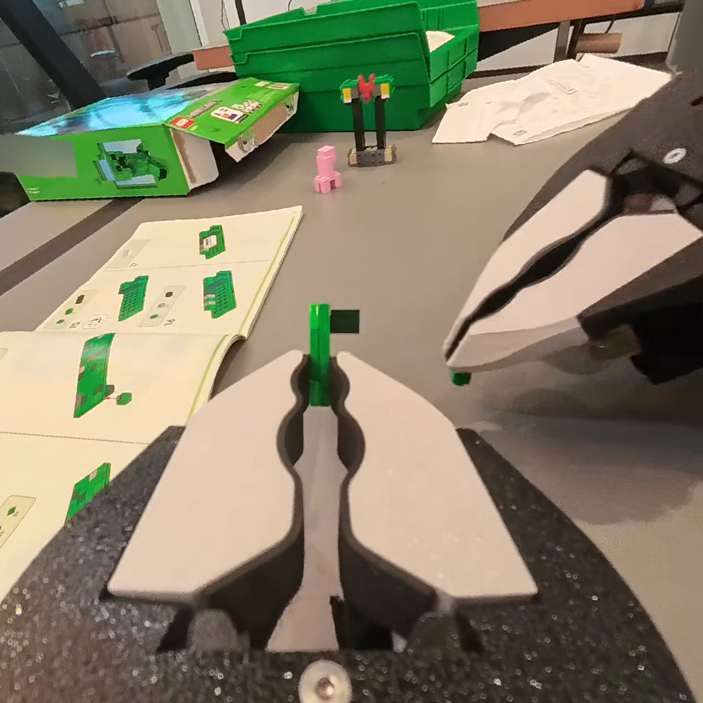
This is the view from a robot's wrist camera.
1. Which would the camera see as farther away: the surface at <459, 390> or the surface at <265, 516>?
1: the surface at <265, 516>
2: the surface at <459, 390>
2
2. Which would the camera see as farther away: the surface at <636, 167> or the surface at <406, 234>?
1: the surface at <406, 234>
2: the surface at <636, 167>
1
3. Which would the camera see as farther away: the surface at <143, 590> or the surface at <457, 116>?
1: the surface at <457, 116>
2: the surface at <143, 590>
1
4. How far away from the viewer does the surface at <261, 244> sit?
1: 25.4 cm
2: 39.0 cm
2
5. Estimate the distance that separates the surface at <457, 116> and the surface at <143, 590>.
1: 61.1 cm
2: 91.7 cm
1
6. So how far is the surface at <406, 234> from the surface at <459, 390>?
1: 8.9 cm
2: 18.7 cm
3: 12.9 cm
2
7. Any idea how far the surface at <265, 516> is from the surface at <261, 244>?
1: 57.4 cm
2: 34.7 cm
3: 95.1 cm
2
